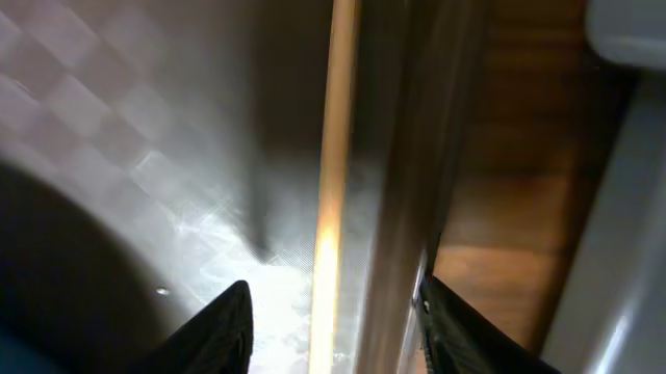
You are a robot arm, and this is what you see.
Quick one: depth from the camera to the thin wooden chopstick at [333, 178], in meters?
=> About 0.095 m.
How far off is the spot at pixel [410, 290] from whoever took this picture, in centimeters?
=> The camera is 11.4 cm from the spot at pixel [410, 290].
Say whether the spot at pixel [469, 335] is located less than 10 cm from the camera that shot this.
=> yes
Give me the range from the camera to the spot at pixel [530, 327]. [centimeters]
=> It's 12.6 cm away.
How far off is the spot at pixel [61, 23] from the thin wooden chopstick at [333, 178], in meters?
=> I get 0.077 m.
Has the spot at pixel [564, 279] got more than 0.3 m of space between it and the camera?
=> no
